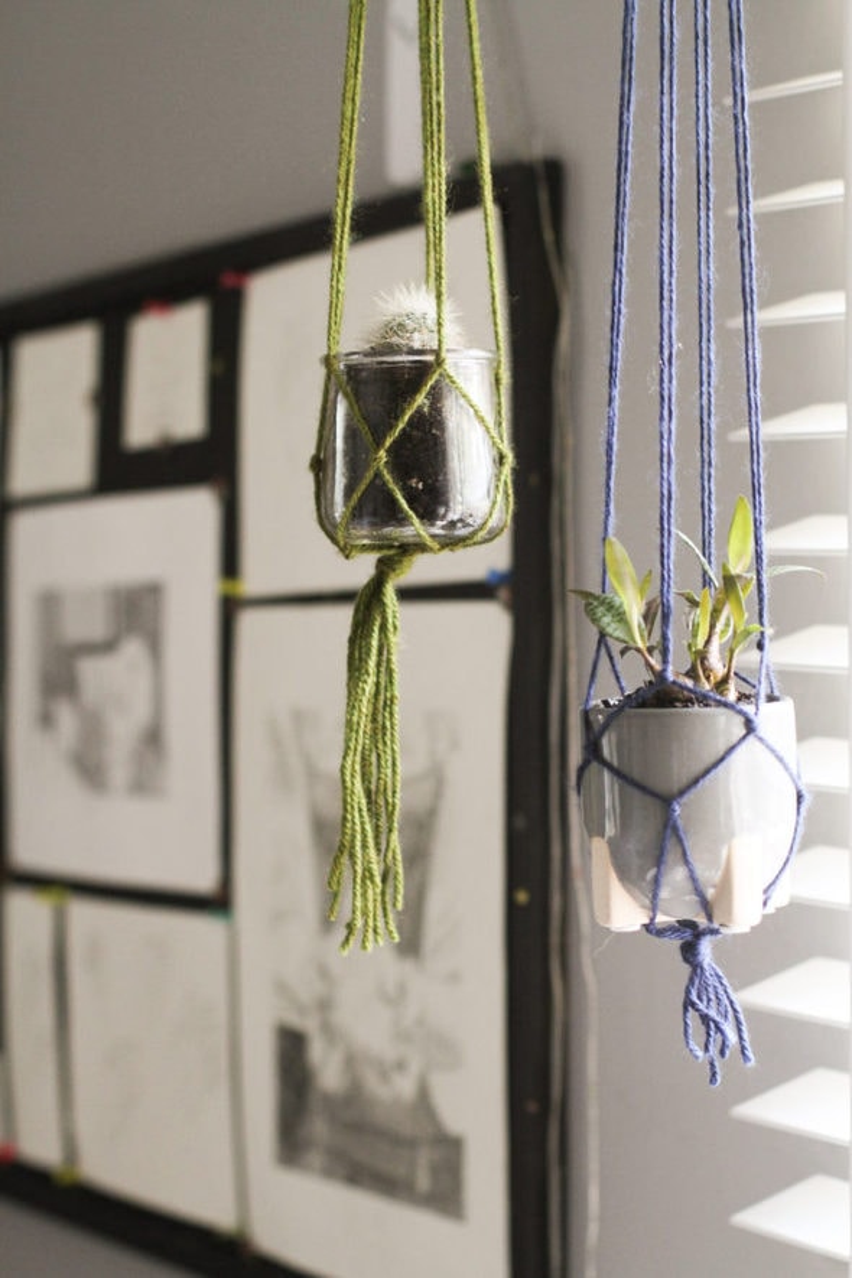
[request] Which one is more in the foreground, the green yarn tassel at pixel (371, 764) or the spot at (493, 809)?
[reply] The green yarn tassel at pixel (371, 764)
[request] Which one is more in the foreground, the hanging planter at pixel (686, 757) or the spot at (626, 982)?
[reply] The hanging planter at pixel (686, 757)
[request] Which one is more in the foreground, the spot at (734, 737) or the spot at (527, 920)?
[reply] The spot at (734, 737)
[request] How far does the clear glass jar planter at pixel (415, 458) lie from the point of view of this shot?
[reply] 98.6 cm
